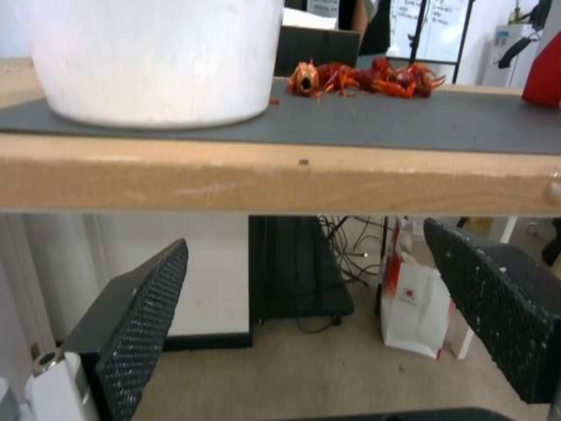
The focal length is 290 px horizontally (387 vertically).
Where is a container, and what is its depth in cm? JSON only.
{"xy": [139, 63], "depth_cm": 17.5}
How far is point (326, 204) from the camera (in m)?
0.17
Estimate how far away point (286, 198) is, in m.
0.17
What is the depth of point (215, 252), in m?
0.95
